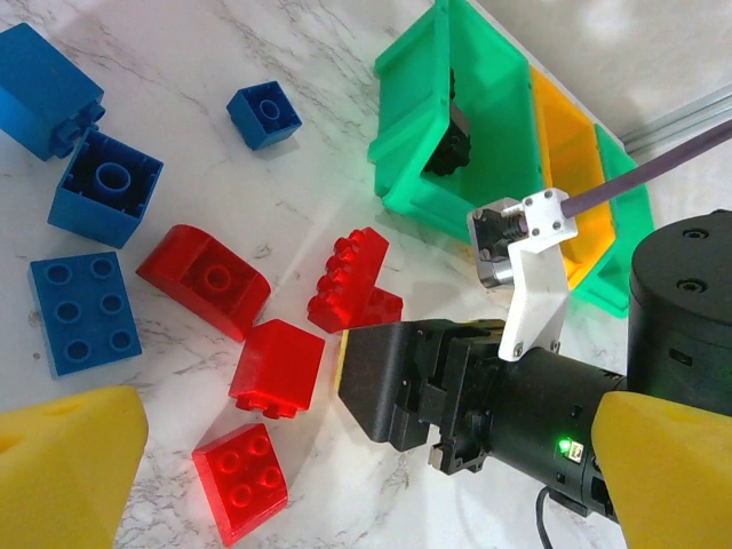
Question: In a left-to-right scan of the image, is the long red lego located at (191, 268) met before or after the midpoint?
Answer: before

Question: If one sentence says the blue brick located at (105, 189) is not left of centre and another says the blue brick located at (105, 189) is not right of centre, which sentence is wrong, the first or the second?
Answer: the first

